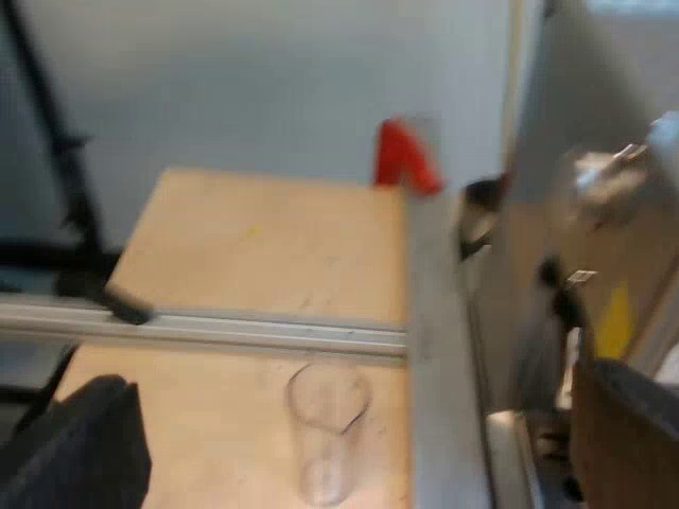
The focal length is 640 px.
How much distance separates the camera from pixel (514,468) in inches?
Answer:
18.5
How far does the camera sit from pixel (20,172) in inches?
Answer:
42.9
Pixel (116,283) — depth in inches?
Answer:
25.8
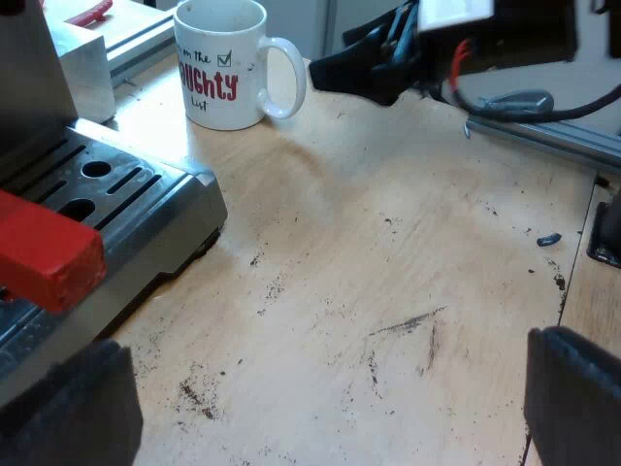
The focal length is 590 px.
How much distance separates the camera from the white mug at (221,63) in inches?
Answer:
19.8
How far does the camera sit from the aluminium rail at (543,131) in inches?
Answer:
22.9
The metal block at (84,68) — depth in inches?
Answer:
19.3
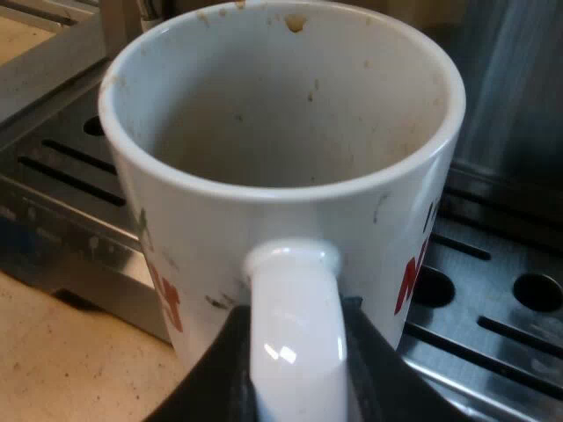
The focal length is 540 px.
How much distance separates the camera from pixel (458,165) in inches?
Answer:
10.0
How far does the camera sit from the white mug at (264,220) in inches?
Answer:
3.9
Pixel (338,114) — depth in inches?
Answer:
6.6
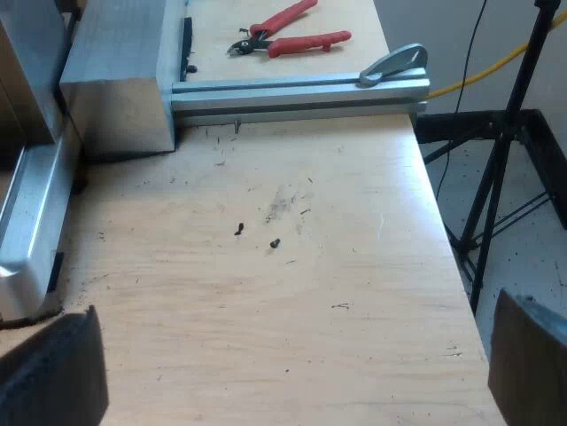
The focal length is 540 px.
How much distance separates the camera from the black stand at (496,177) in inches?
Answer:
40.8
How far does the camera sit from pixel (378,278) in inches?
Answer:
15.6
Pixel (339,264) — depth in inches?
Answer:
15.9
